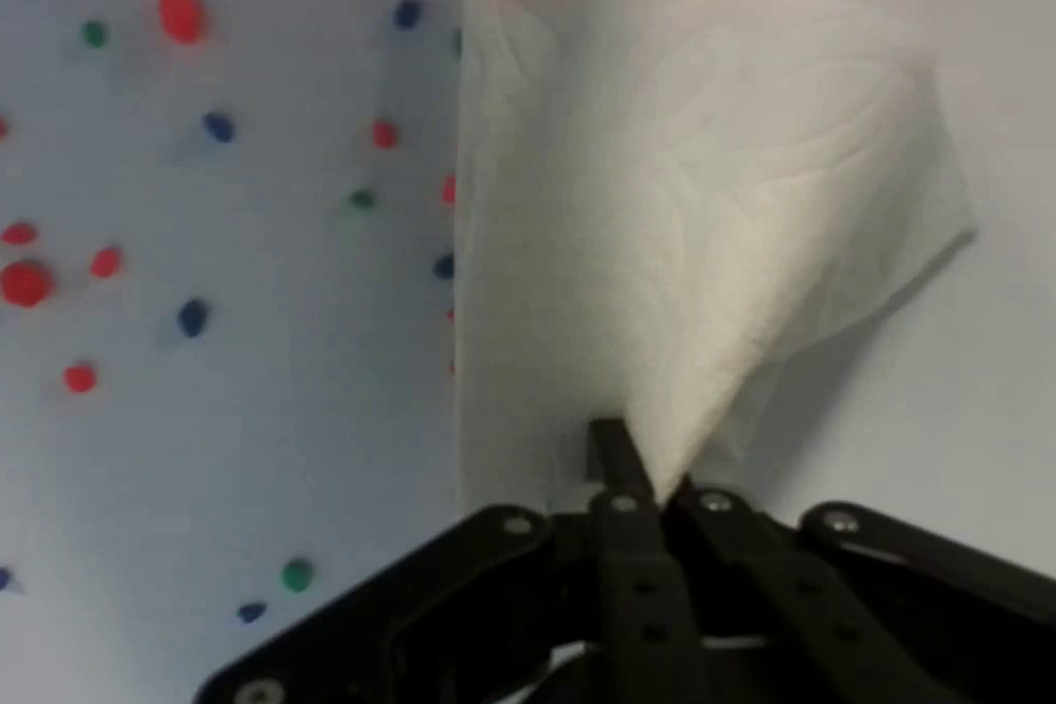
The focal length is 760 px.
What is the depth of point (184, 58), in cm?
14.1
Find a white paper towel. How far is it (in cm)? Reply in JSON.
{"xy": [713, 196], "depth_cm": 14.8}
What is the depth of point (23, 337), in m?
0.159
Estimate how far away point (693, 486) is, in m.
0.134
